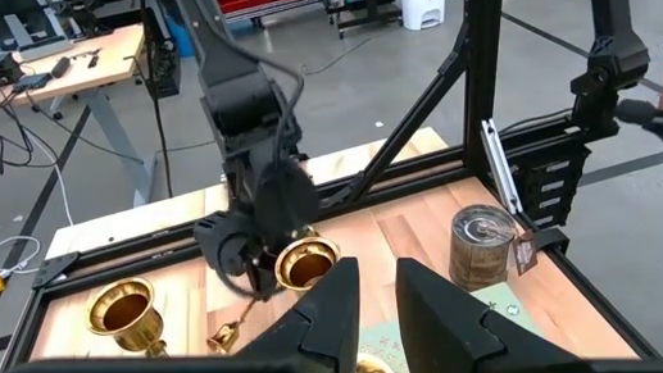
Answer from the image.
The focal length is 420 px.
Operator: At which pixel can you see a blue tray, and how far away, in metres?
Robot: I can't find the blue tray in this picture.
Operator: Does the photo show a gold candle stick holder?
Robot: Yes
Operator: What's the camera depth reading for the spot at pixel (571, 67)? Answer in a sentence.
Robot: The depth is 2.758 meters.
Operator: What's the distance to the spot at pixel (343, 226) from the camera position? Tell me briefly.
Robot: Roughly 0.680 meters.
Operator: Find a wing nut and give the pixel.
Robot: I don't see any wing nut in this image.
